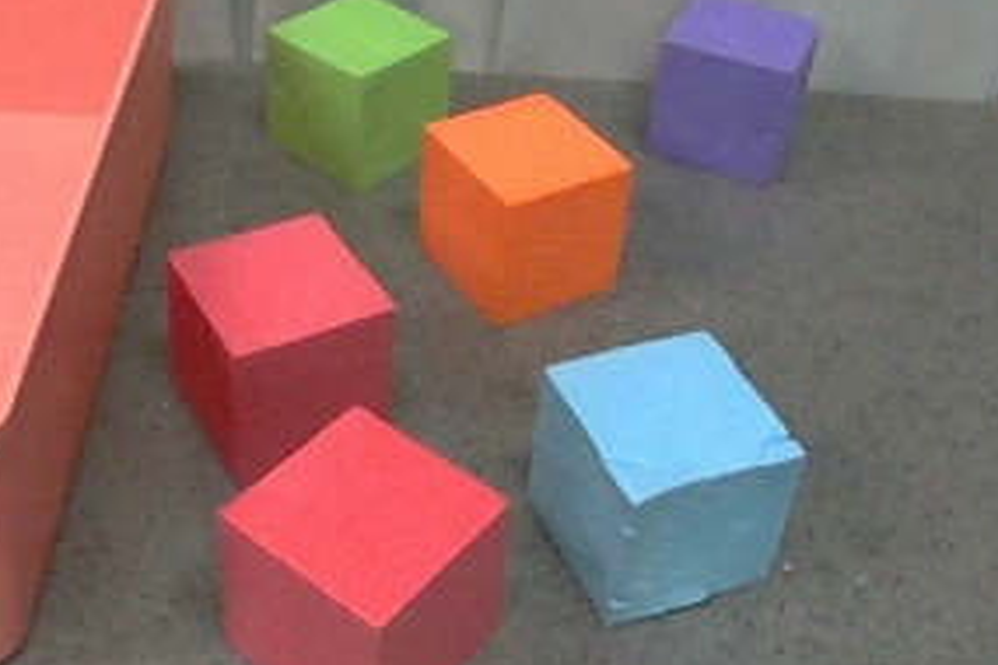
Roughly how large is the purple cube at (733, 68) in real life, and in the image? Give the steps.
Physical size: about 7.9 cm
Opposite edges: (709, 168), (750, 5)
Size in pixels = sqrt((750 - 709)^2 + (168 - 5)^2) = 168 px
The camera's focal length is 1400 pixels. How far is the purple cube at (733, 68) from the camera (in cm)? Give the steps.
Distance from the camera = focal length * physical size / size in pixels = 1400 * 7.9 / 168 = 65.8 cm
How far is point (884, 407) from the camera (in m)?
0.528
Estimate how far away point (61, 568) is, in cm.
44.2
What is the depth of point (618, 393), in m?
0.435
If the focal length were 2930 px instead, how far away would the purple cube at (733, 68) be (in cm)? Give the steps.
Distance from the camera = focal length * physical size / size in pixels = 2930 * 7.9 / 168 = 137.8 cm
